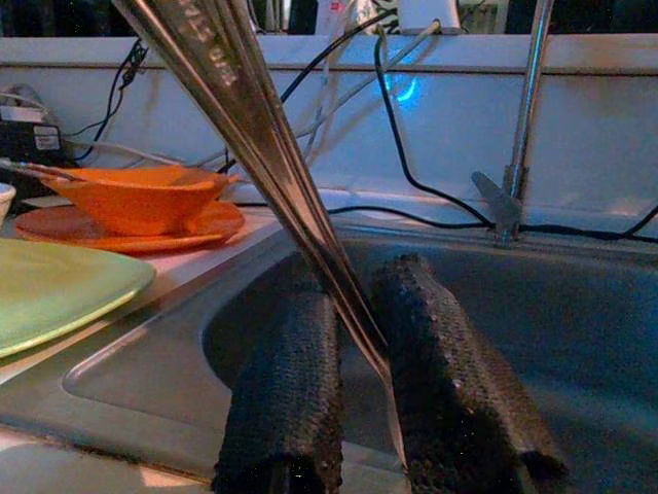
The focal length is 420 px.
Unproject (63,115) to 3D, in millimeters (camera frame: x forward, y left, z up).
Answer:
(672, 430, 206)

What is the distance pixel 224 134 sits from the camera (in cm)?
7.3

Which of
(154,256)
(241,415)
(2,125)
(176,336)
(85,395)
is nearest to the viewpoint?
(241,415)

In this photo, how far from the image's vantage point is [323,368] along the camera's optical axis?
0.064 m

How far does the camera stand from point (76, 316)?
0.213m

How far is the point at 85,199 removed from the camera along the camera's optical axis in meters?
0.382

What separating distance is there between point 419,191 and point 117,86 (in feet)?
1.596

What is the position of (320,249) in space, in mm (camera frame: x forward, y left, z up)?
(80, 1, -2)

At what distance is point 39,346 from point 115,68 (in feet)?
1.839

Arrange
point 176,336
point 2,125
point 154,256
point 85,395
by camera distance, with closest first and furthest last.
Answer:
1. point 85,395
2. point 176,336
3. point 154,256
4. point 2,125

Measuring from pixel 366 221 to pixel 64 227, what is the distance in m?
0.343

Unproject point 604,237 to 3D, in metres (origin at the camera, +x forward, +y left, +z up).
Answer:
(0.482, -0.332, 0.005)

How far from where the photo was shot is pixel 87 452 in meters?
0.138

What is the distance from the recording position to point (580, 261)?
420 mm

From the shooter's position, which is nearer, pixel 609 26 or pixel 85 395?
pixel 85 395

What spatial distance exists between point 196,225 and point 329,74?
0.263 m

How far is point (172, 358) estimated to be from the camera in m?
0.202

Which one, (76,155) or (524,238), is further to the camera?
(76,155)

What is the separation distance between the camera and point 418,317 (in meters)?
0.072

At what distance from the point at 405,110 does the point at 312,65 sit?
0.130 meters

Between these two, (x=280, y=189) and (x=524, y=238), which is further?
(x=524, y=238)

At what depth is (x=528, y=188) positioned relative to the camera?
1.641 ft
